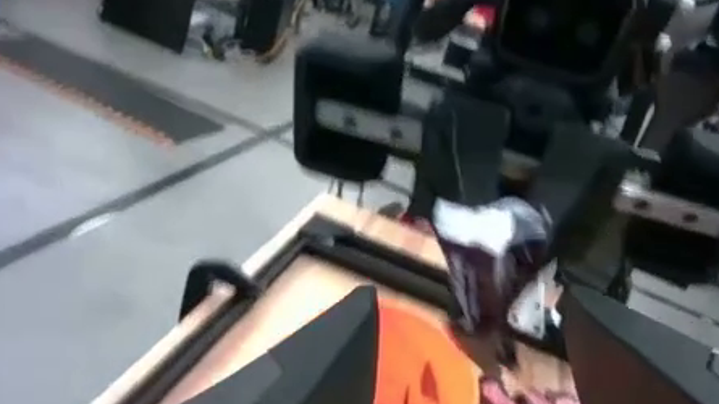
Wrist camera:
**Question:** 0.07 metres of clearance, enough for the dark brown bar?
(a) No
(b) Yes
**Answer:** (b)

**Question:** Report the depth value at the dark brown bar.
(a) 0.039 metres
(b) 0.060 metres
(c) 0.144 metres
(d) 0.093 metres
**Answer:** (c)

